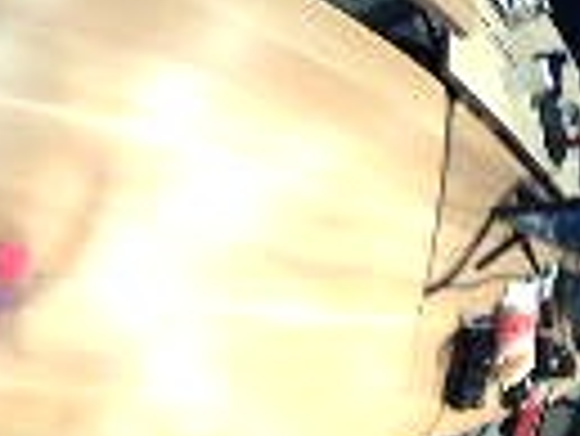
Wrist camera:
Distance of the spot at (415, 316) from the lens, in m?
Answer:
0.530 metres
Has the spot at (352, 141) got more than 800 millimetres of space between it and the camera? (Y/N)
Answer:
N
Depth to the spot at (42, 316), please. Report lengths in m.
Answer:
0.264 metres
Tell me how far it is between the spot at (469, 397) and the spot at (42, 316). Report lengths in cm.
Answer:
79.2 centimetres
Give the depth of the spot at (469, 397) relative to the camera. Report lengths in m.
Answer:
0.633 metres
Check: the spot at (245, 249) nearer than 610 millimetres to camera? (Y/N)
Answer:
Y
